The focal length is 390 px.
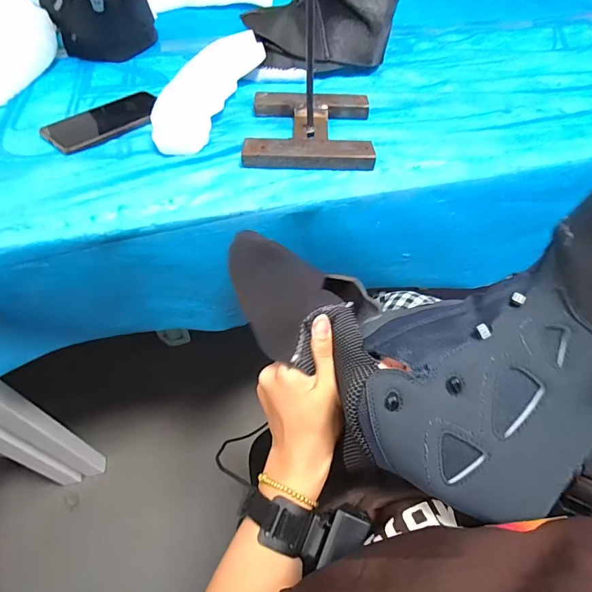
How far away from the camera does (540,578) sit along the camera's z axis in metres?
0.174

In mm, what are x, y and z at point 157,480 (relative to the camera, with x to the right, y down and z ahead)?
(-364, 490, 1033)

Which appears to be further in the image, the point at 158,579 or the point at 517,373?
the point at 158,579

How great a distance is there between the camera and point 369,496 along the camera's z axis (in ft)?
1.079

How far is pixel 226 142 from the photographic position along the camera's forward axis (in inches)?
20.17

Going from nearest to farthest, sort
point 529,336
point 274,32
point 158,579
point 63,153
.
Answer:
point 529,336, point 63,153, point 274,32, point 158,579

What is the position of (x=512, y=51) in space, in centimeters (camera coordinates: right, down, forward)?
(40.6, -45.6, 71.6)

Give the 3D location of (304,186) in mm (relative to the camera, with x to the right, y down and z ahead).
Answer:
(11, -129, 462)

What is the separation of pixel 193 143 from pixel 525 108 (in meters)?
0.490

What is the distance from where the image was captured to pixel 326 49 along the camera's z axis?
0.621 meters

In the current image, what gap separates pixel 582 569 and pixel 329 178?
415 millimetres

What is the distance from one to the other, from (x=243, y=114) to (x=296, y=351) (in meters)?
0.401

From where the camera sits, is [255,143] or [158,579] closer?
[255,143]

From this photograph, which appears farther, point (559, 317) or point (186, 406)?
point (186, 406)

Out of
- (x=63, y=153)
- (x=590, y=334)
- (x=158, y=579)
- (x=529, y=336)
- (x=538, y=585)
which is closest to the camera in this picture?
(x=538, y=585)

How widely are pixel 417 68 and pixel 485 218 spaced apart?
1.039 feet

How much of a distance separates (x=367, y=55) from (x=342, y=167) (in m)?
0.283

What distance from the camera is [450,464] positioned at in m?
0.253

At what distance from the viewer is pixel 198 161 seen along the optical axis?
489mm

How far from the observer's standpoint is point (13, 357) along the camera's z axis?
1.809ft

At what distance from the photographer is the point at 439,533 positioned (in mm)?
218

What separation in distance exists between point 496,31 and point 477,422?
0.897m

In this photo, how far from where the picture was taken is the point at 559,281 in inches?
9.83
